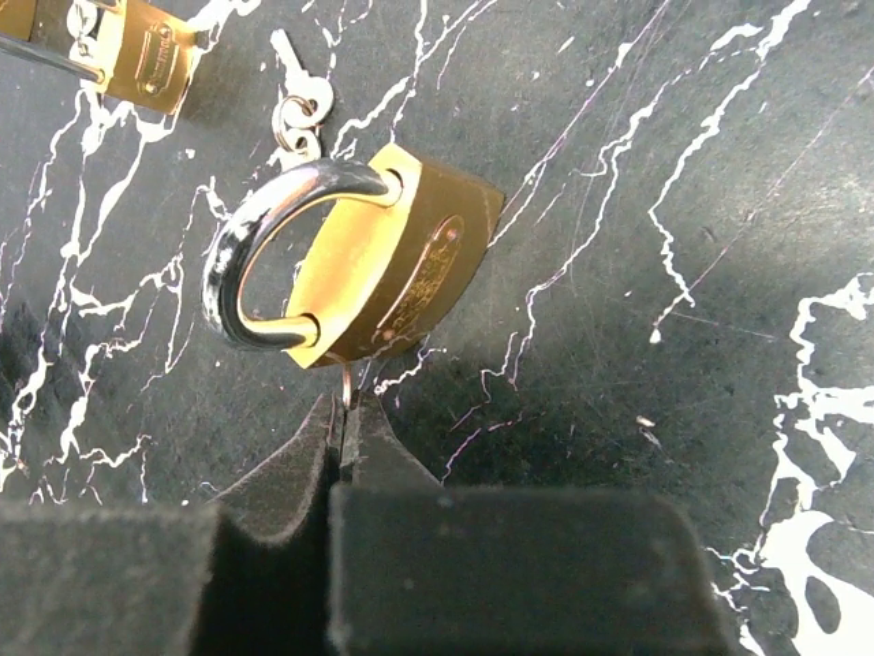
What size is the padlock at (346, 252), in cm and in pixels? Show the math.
Actual size ~ 5.0 cm
Edge pixels: (301, 365), (391, 144)
Apparent size = sqrt((391 - 301)**2 + (365 - 144)**2) = 239 px
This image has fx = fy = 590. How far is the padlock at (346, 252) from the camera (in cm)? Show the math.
Distance = focal length * actual size / apparent size = 590 * 5.0 / 239 = 12.3 cm
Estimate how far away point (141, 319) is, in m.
0.215
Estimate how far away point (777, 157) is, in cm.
10.8
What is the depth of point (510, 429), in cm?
13.9
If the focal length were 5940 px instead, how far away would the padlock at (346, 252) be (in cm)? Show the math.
Distance = focal length * actual size / apparent size = 5940 * 5.0 / 239 = 124.3 cm
